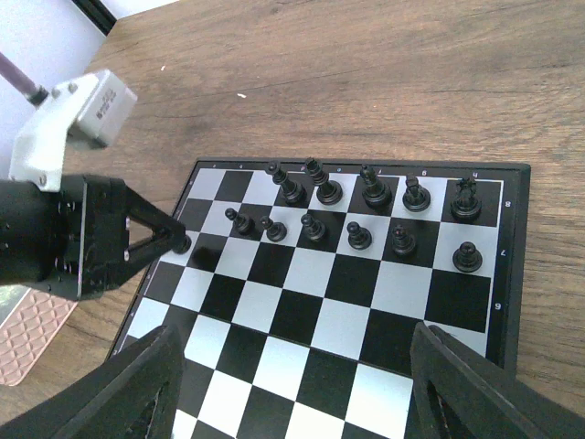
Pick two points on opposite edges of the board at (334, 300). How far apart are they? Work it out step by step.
Actual size ≈ 28.2 cm
Edge pixels: (135, 297), (519, 303)
Size in the image = sqrt((519 - 135)^2 + (303 - 297)^2) = 384 px
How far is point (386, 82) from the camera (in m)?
0.322
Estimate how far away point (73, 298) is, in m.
0.180
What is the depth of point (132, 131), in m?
0.464
